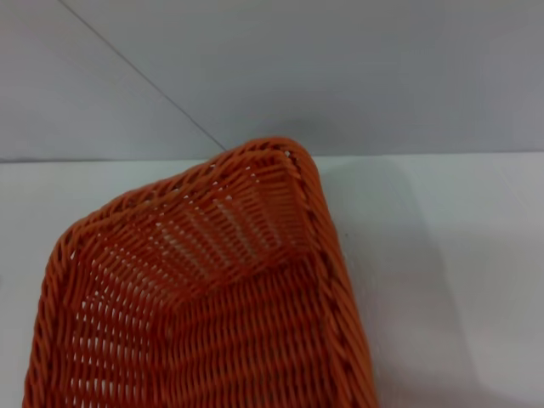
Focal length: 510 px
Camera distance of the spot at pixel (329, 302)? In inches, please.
I'd say 8.9in.
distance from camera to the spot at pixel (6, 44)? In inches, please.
It's roughly 14.7in from the lens.
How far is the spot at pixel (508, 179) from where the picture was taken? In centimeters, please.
I'd estimate 31.2cm.
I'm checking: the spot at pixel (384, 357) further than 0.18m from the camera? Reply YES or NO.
YES
